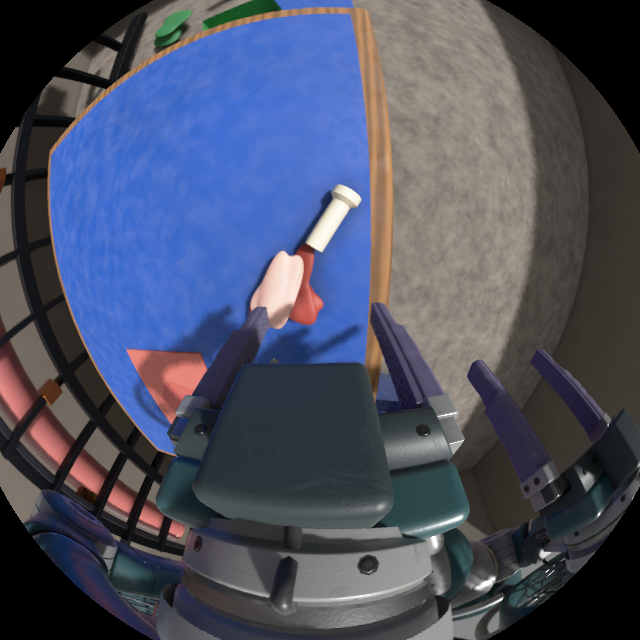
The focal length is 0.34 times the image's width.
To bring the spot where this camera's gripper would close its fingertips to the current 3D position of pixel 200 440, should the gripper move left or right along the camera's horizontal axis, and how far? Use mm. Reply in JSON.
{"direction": "left", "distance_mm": 35}

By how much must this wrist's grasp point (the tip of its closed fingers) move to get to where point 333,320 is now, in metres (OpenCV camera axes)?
(0.025, 0.006, 0.214)

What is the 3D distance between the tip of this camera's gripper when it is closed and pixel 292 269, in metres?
0.15

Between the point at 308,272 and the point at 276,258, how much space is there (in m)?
0.05

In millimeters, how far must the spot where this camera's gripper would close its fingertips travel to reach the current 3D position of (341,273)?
191

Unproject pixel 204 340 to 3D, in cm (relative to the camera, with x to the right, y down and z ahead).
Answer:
(-24.1, 4.3, 40.9)

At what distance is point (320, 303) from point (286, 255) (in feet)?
0.29

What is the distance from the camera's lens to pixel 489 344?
1.32 meters

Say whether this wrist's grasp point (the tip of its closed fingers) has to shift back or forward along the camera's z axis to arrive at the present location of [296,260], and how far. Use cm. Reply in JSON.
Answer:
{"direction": "forward", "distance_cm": 12.8}

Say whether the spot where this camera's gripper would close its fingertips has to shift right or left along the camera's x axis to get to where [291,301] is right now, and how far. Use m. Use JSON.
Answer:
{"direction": "left", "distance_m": 0.040}

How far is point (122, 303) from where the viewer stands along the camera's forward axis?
370mm

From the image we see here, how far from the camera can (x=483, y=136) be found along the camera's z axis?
0.67 metres

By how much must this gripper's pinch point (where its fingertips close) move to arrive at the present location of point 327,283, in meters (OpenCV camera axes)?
(0.013, -0.055, 0.183)

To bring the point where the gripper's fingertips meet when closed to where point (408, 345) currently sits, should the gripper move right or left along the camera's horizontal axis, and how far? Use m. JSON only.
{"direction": "right", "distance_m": 0.048}

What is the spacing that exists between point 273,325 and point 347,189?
0.22m

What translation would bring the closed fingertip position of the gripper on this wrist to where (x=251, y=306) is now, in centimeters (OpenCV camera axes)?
(-10.6, -1.6, 15.9)

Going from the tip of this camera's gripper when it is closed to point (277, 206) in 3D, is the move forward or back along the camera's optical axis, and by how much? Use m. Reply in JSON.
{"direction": "forward", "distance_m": 0.126}

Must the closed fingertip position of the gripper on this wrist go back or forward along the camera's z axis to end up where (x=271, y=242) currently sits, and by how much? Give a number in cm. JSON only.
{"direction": "forward", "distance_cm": 15.2}

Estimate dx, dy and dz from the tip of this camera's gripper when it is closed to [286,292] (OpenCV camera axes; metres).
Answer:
(-0.047, -0.034, 0.135)

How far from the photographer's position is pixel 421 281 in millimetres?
1120
